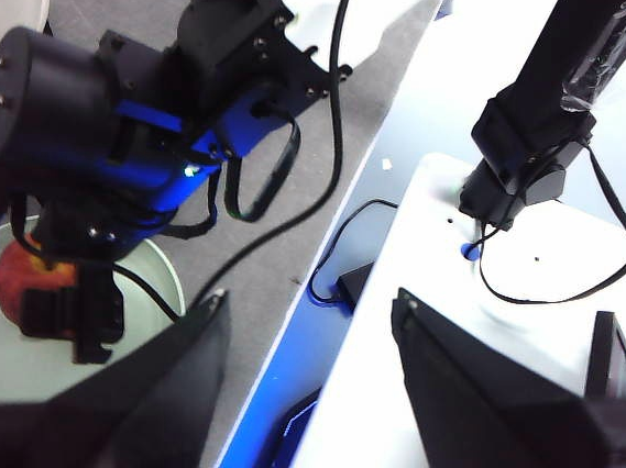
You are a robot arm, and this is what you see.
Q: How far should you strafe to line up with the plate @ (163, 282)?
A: Left 13.1cm.
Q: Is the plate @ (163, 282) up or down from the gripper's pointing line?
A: Down.
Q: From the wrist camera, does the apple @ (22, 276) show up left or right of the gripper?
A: Left.
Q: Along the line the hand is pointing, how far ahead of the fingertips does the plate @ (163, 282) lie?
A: 27.8cm.
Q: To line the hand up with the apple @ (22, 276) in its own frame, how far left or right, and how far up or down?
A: Left 18.8cm and down 8.5cm.
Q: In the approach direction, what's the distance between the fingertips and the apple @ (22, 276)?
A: 18.2cm.
